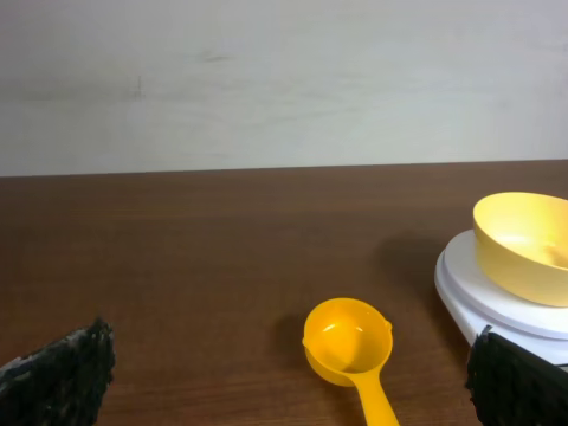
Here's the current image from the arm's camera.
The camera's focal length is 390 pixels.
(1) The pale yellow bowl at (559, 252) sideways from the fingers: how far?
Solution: Right 243 mm
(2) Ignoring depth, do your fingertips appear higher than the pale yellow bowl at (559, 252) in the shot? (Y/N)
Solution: N
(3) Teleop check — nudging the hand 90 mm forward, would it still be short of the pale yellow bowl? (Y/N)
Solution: Y
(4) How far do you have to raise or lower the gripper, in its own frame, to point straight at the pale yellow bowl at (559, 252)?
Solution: Down 116 mm
